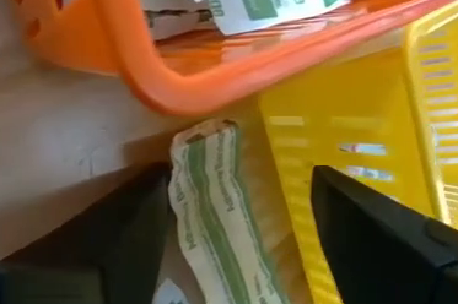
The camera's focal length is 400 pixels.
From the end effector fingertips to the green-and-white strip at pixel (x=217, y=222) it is 1.5 centimeters.
